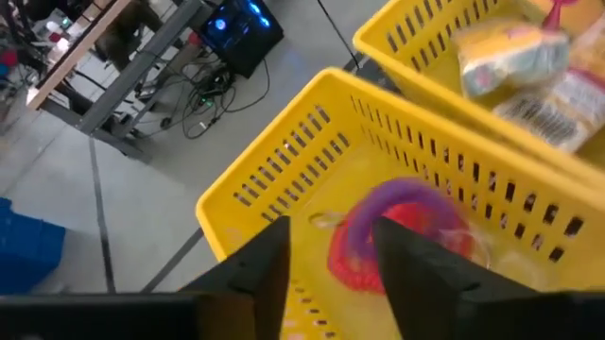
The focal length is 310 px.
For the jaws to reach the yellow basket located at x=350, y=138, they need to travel 1.8 cm right, 1.0 cm up and 9.4 cm forward.
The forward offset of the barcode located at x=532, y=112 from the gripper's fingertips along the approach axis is 2.4 cm.
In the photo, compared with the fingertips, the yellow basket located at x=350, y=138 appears higher.
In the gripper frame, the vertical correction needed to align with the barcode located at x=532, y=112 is 3.7 cm up.
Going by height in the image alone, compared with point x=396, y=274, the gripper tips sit higher.
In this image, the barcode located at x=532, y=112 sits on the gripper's right.
